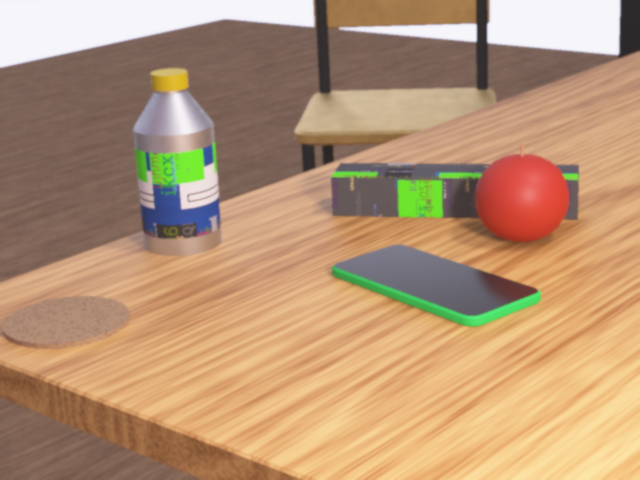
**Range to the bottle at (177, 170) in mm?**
1055

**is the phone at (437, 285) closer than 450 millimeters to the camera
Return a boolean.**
false

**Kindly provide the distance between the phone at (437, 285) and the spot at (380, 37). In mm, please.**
5628

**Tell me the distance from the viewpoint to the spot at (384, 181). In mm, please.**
1142

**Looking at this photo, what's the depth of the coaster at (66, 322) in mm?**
939

